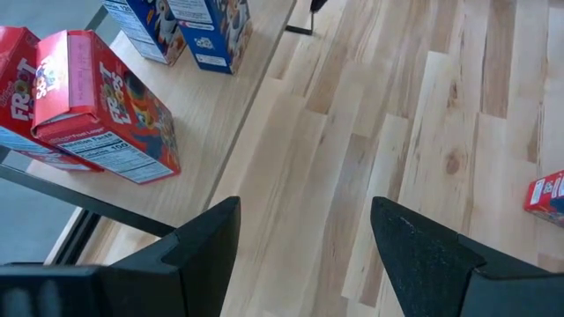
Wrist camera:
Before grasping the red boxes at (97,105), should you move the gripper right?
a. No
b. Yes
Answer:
a. No
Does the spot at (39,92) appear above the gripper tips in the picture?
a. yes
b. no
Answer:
a. yes
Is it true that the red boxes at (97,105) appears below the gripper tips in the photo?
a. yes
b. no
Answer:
b. no
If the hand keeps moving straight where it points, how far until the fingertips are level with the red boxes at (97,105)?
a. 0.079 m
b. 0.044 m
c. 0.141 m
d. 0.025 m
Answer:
a. 0.079 m
